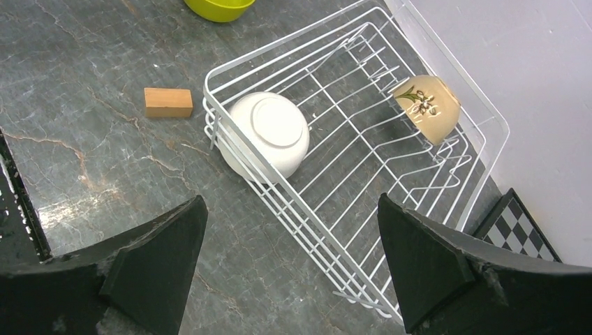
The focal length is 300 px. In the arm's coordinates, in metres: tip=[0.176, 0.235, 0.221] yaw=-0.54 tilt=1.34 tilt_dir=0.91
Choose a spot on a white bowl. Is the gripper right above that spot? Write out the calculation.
White bowl: pixel (268, 118)
Spot straight below the gripper: (205, 256)
Offset right in the image ~ 0.035 m
Offset up in the image ~ 0.138 m
Image right, in the arm's axes = (cos(yaw), sin(yaw)) = (cos(-0.54), sin(-0.54)) = (0.858, -0.514)
Image up, in the arm's axes = (-sin(yaw), cos(yaw)) = (0.514, 0.858)
Move = offset right * image right + offset up * image up = 0.035 * (0.858, -0.514) + 0.138 * (0.514, 0.858) = (0.101, 0.100) m
Target = tip + move = (0.176, 0.235) + (0.101, 0.100) = (0.277, 0.335) m
Length of the move = sqrt(0.101**2 + 0.100**2) = 0.142 m
Lined up (within 0.02 m)? 0.142 >= 0.02, so no
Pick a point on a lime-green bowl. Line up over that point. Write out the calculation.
Lime-green bowl: pixel (216, 14)
Spot straight below the gripper: (205, 256)
Offset right in the image ~ -0.030 m (as if seen from straight overhead; perspective puts the point's pixel right of the landing spot)
Offset up in the image ~ 0.310 m
Image right, in the arm's axes = (cos(yaw), sin(yaw)) = (cos(-0.54), sin(-0.54)) = (0.858, -0.514)
Image up, in the arm's axes = (-sin(yaw), cos(yaw)) = (0.514, 0.858)
Move = offset right * image right + offset up * image up = -0.030 * (0.858, -0.514) + 0.310 * (0.514, 0.858) = (0.134, 0.281) m
Target = tip + move = (0.176, 0.235) + (0.134, 0.281) = (0.310, 0.516) m
Length of the move = sqrt(0.134**2 + 0.281**2) = 0.311 m
Lined up before the move (within 0.02 m)? 0.311 >= 0.02, so no
